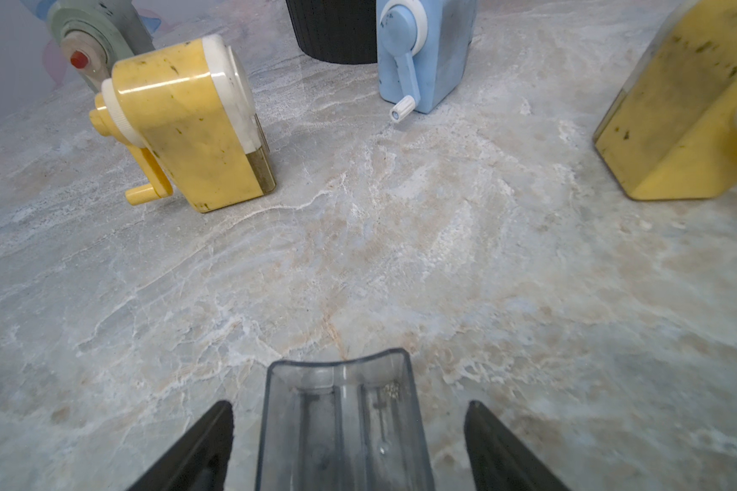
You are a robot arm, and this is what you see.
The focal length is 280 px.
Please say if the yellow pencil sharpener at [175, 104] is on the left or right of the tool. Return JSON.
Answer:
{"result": "left"}
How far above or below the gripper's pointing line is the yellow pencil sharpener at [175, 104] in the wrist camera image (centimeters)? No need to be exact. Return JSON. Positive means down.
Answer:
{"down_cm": -9}
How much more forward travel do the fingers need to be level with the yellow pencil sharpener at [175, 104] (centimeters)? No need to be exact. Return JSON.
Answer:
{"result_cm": 10}
